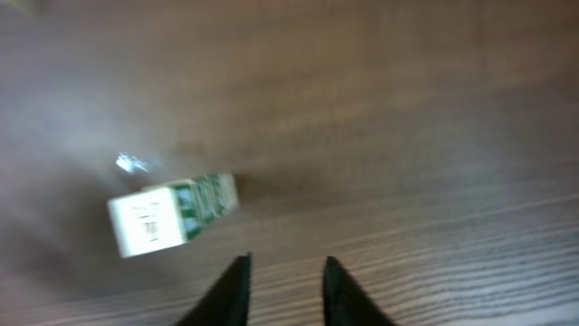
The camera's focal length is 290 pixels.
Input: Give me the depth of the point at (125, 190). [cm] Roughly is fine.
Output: 31 centimeters.
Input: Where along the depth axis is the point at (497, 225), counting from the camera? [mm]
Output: 296 millimeters.
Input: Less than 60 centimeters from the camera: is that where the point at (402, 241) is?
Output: Yes.
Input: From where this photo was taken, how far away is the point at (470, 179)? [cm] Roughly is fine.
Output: 30 centimeters.
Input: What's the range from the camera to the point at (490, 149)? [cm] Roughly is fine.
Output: 30 centimeters.
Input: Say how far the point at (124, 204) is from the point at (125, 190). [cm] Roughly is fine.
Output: 17 centimeters.
